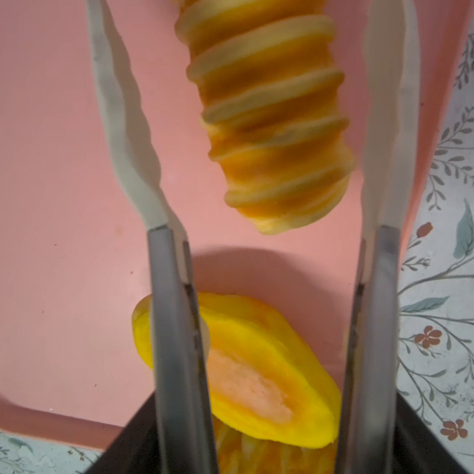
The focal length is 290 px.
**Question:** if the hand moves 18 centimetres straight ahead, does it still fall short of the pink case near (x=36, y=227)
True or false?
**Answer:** false

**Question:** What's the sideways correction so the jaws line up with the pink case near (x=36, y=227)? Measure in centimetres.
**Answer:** 14.4 to the left

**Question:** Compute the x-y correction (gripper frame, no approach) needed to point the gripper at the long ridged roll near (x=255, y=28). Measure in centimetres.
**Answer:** 0.6 to the left; 9.7 up

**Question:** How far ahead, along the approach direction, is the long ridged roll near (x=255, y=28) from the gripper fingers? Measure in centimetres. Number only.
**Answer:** 5.9

